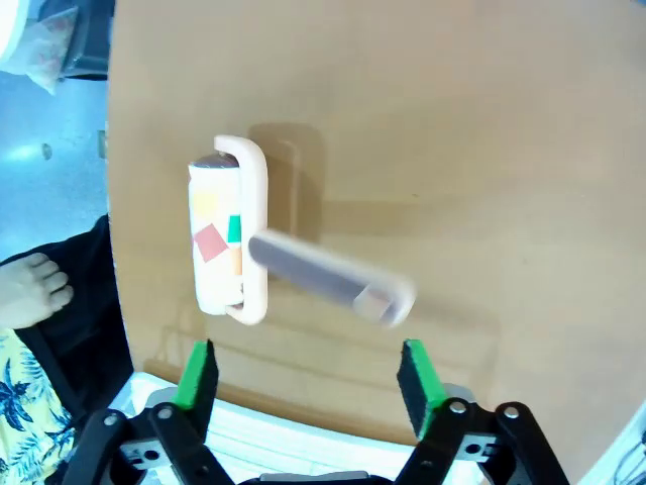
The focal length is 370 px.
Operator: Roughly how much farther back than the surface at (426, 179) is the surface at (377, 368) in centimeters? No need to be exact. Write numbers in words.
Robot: Six centimetres.
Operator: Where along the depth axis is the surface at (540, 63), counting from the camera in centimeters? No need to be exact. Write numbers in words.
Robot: Nineteen centimetres.
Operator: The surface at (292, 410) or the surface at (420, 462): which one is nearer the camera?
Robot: The surface at (420, 462).
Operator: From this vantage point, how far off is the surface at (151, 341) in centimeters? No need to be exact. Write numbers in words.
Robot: Thirty-eight centimetres.
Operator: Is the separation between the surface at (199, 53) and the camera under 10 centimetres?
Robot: No.
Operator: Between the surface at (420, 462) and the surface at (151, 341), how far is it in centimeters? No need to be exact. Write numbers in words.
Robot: Thirty-eight centimetres.
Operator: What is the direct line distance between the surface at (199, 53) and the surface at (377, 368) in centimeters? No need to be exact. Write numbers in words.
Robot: Thirty centimetres.
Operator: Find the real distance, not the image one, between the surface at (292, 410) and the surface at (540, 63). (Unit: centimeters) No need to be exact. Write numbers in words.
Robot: Thirty-eight centimetres.
